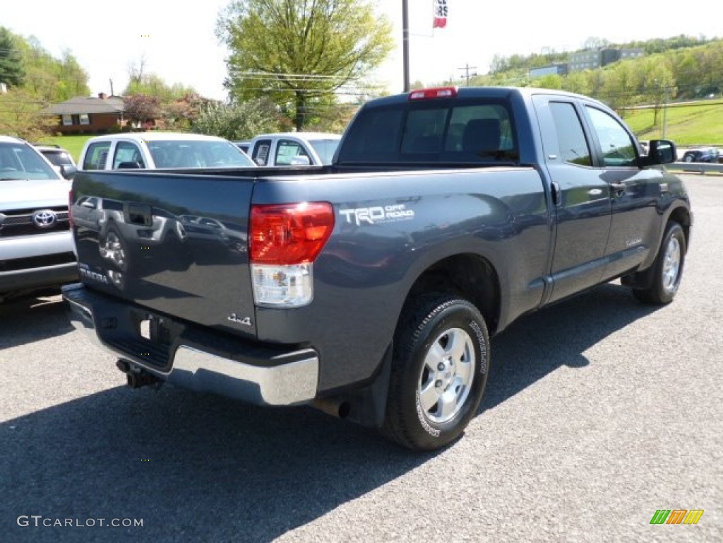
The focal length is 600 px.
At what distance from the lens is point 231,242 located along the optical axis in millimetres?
2469

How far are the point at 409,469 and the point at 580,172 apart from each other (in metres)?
2.40

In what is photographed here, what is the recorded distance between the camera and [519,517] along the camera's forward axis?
265 centimetres

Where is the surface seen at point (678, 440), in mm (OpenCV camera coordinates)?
(1725, 921, 3281)

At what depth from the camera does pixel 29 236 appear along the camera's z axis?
515 centimetres

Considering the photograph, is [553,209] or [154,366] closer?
[154,366]

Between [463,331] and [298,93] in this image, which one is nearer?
[463,331]

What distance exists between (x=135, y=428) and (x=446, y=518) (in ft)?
6.26

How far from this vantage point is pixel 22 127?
46781 millimetres

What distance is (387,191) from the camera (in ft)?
8.95

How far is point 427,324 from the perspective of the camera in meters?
2.97

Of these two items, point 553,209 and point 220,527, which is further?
point 553,209

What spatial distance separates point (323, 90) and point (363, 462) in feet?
139

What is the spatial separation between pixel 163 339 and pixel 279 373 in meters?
0.83

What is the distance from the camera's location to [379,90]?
144 feet

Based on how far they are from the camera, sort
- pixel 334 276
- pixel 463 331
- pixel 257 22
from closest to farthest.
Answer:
pixel 334 276 < pixel 463 331 < pixel 257 22

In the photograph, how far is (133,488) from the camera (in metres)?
2.90

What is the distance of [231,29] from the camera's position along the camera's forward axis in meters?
42.7

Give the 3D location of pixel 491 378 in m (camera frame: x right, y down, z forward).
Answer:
(0.91, 0.75, 4.22)

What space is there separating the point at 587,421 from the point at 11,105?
183 feet

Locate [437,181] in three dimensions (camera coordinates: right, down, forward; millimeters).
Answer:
(379, -450, 3010)

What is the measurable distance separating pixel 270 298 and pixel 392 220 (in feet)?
2.23

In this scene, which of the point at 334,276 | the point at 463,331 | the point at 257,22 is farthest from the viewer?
the point at 257,22
